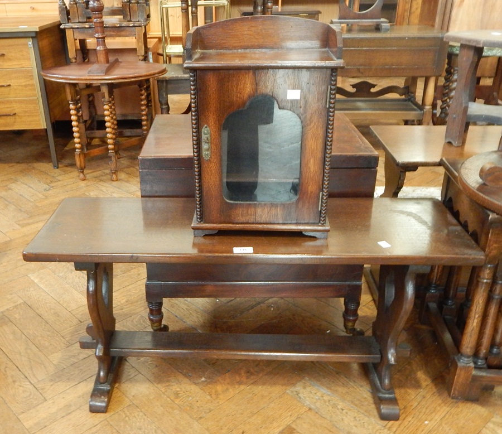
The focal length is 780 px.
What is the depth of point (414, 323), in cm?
228.3
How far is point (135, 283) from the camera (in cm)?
248.3
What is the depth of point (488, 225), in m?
1.79
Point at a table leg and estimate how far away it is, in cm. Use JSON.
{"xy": [390, 333], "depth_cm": 195.0}
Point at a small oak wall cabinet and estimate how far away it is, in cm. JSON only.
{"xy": [263, 123], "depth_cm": 172.4}
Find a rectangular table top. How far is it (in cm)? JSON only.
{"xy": [180, 244], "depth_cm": 180.1}
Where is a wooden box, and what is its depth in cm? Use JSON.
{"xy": [179, 160], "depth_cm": 202.0}
